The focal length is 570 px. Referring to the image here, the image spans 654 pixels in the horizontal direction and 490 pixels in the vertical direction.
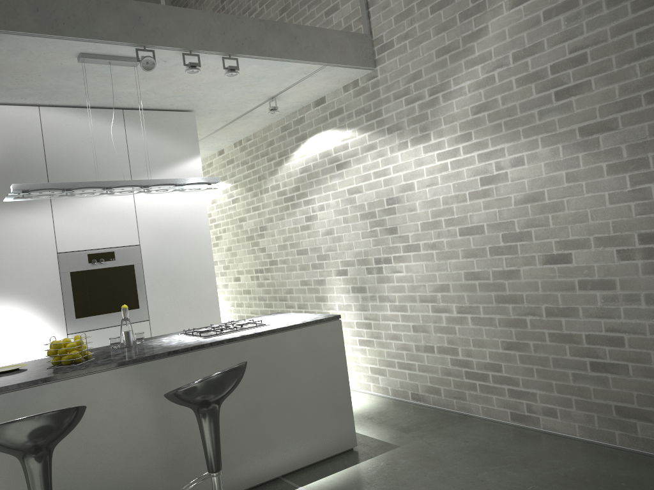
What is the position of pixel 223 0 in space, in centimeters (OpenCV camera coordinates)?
(-133, -313, 726)

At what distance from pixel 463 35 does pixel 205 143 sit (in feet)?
13.2

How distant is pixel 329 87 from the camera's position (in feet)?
17.9

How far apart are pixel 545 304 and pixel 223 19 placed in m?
3.09

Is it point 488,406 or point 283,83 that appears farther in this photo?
point 283,83

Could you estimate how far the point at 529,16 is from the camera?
374 cm

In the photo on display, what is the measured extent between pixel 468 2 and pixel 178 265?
11.1 ft

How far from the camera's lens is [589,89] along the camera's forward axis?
11.3 feet

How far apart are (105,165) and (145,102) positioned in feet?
2.22

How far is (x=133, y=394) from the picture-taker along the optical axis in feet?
10.6

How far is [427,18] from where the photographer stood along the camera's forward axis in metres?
4.47

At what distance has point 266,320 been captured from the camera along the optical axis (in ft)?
14.2

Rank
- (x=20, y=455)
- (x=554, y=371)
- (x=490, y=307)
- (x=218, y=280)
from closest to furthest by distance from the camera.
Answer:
1. (x=20, y=455)
2. (x=554, y=371)
3. (x=490, y=307)
4. (x=218, y=280)

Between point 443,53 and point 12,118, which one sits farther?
point 12,118

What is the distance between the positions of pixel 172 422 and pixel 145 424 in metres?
0.15

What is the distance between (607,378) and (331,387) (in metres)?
1.79

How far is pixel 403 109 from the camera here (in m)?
4.79

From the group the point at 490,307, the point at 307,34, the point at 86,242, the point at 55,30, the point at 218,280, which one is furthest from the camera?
the point at 218,280

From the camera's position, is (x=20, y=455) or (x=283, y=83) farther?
(x=283, y=83)

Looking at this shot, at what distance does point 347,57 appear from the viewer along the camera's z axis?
191 inches

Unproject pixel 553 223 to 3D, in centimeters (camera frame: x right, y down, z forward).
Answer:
(150, -14, 375)

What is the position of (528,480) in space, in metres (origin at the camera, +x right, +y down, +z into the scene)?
(1.16, 1.35, 3.26)

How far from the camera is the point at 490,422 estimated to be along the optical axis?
4.30m
